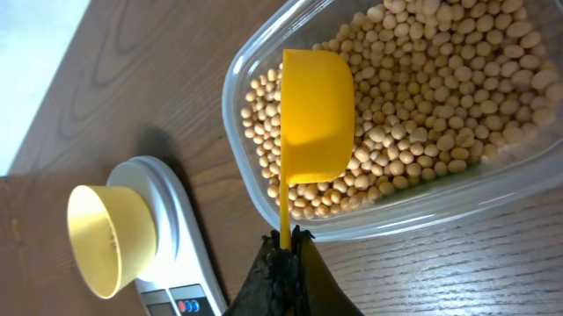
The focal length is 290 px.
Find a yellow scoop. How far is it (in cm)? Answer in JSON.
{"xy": [314, 114], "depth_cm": 11.0}
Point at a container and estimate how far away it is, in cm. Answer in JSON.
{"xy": [413, 215], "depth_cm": 11.8}
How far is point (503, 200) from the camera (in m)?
0.102
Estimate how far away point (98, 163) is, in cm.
45.8
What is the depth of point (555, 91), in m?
0.108
